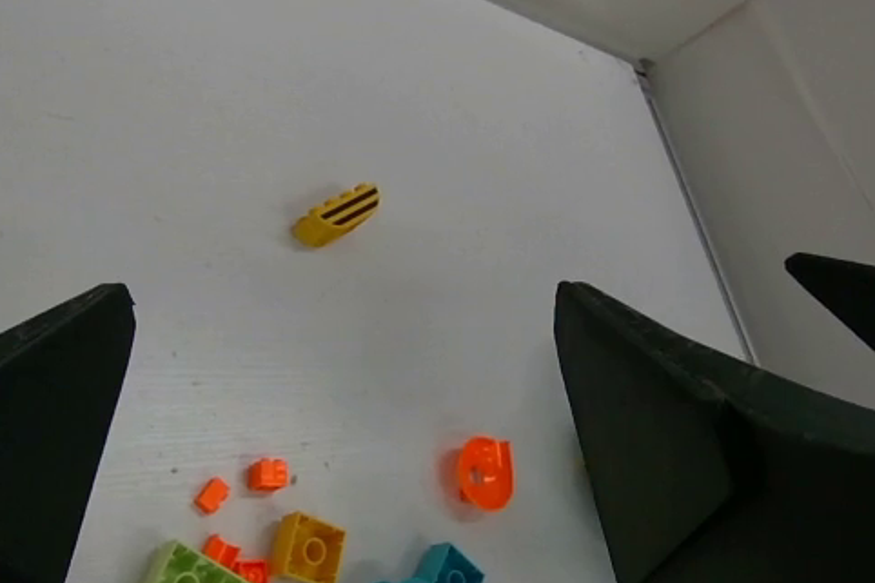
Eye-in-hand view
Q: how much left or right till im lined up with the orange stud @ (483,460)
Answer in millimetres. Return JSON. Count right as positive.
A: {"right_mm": 84}
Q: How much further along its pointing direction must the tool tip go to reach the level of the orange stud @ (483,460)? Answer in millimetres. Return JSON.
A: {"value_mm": 90}
